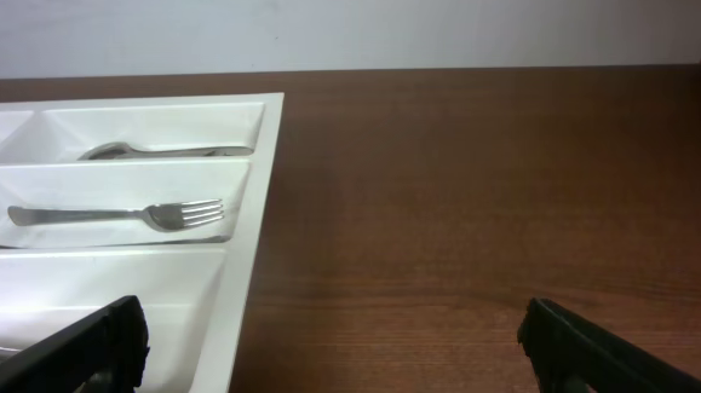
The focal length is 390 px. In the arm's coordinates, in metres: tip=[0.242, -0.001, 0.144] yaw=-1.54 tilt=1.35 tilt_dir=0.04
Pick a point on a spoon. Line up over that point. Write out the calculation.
Spoon: at (114, 150)
Where the gripper would land: below the image
Gap right in the image ≈ -0.244 m
Gap up in the image ≈ 0.300 m
Image right, in the arm's axes = (cos(yaw), sin(yaw)) = (cos(-1.54), sin(-1.54)) = (0.031, -1.000)
Image up, in the arm's axes = (-sin(yaw), cos(yaw)) = (1.000, 0.031)
Move = gap right × image right + gap up × image up = -0.244 × (0.031, -1.000) + 0.300 × (1.000, 0.031) = (0.292, 0.253) m
Goal = tip + move = (0.242, -0.001) + (0.292, 0.253) = (0.534, 0.252) m
Length of the move = √(0.292² + 0.253²) = 0.386 m
Lined up before the move (within 0.02 m)? 0.386 ≥ 0.02, so no
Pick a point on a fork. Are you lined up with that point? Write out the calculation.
Fork: at (173, 217)
Where the gripper would land: below the image
Gap right in the image ≈ -0.143 m
Gap up in the image ≈ 0.193 m
Image right, in the arm's axes = (cos(yaw), sin(yaw)) = (cos(-1.54), sin(-1.54)) = (0.031, -1.000)
Image up, in the arm's axes = (-sin(yaw), cos(yaw)) = (1.000, 0.031)
Move = gap right × image right + gap up × image up = -0.143 × (0.031, -1.000) + 0.193 × (1.000, 0.031) = (0.189, 0.149) m
Goal = tip + move = (0.242, -0.001) + (0.189, 0.149) = (0.431, 0.148) m
Length of the move = √(0.189² + 0.149²) = 0.241 m
Lined up (within 0.02 m)? 0.241 ≥ 0.02, so no
